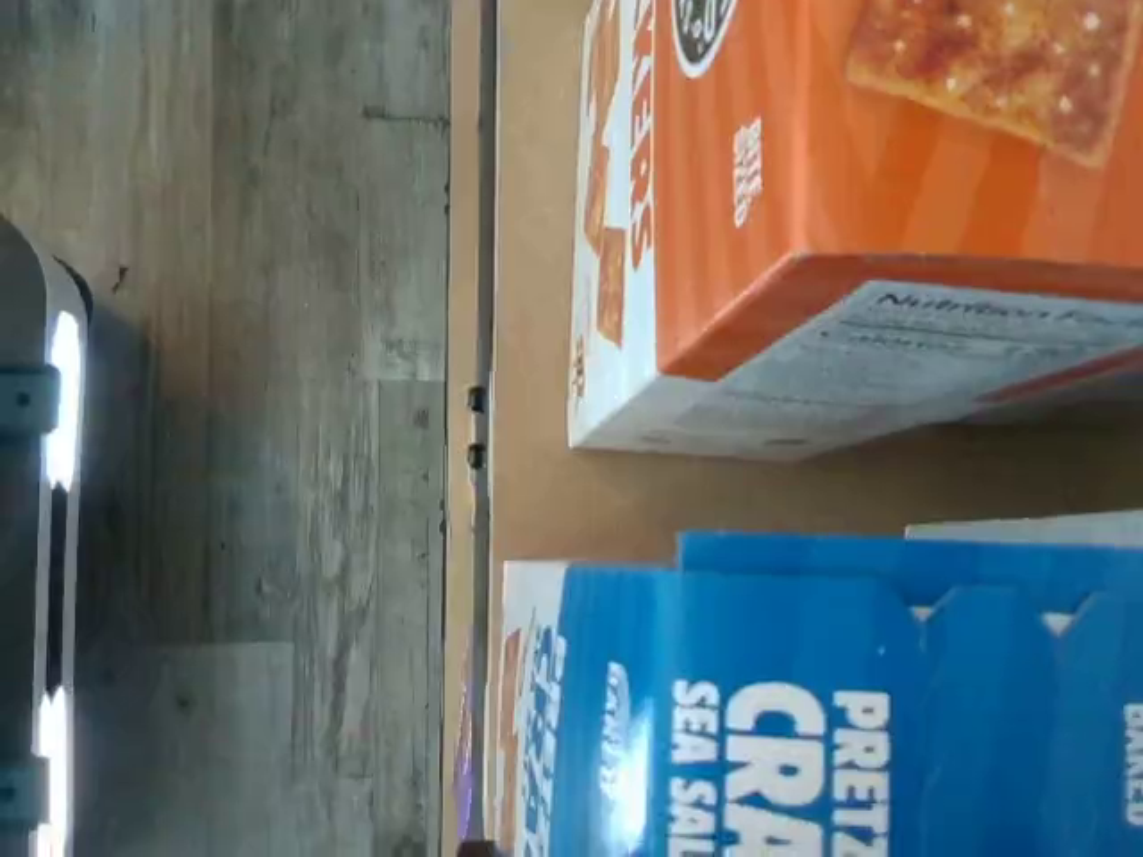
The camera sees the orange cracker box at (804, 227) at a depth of 12.7 cm.
